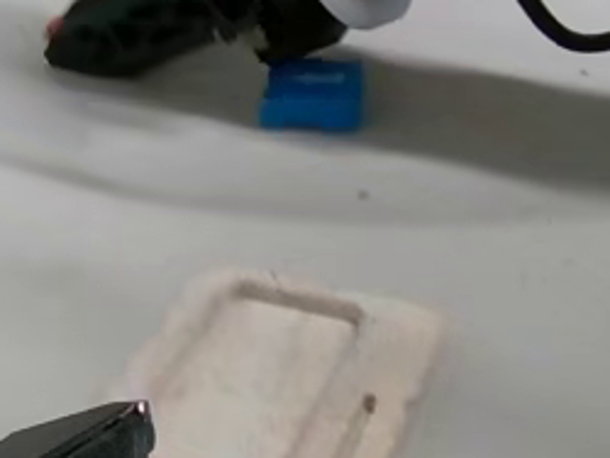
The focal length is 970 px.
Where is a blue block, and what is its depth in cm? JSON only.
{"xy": [311, 91], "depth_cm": 29.2}
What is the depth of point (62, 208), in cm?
25.5
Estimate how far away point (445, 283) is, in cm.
23.8
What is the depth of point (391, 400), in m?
0.20
